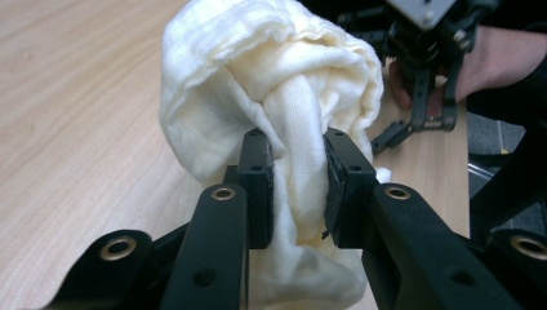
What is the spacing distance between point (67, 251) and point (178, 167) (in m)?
0.087

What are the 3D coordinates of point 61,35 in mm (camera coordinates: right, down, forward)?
(-214, -121, 281)

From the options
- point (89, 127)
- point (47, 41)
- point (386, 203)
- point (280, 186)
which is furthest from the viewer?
point (47, 41)

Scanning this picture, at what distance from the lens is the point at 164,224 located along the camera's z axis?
7.58 inches

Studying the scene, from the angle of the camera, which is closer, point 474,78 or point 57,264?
point 57,264

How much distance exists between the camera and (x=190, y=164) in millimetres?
114

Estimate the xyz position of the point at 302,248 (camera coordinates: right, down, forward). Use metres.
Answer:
(0.010, 0.030, 0.090)

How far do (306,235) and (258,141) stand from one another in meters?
0.037

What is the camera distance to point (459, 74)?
0.255 m

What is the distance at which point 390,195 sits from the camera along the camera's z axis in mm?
74

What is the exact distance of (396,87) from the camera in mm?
305

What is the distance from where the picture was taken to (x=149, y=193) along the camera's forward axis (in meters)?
0.203

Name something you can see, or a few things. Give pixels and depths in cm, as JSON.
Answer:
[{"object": "cloth", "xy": [271, 91], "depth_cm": 9.9}]

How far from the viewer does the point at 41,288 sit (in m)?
0.160

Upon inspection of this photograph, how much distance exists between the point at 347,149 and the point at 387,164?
185 millimetres

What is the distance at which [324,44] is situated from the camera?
11.1 cm

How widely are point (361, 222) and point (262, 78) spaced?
0.189ft

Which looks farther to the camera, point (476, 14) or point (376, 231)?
point (476, 14)
